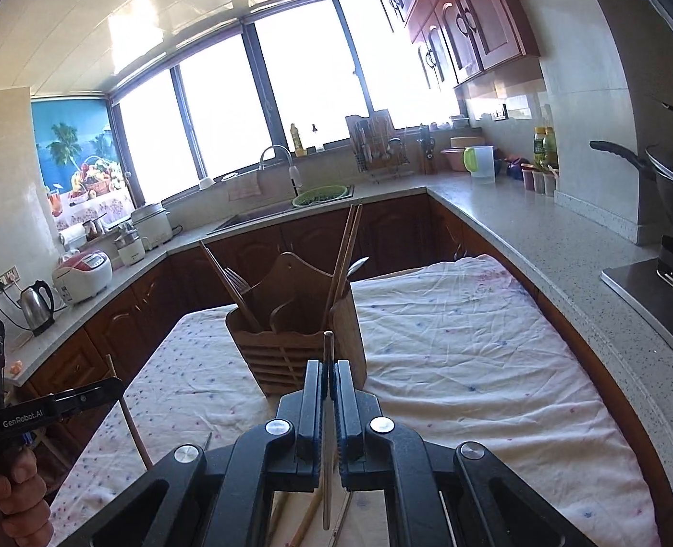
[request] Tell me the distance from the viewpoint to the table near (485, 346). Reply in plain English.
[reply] The range from the camera to the table near (485, 346) is 37.3 centimeters.
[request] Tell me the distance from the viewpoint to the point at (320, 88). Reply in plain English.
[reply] The range from the camera to the point at (320, 88) is 175.6 centimeters.
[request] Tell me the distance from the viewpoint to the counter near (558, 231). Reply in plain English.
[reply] The range from the camera to the counter near (558, 231) is 53.5 centimeters.
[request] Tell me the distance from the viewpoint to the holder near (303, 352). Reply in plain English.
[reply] The range from the camera to the holder near (303, 352) is 32.8 centimeters.
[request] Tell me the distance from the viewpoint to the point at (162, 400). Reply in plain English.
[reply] The range from the camera to the point at (162, 400) is 41.6 centimeters.
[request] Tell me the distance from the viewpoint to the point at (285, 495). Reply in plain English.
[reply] The range from the camera to the point at (285, 495) is 24.1 centimeters.
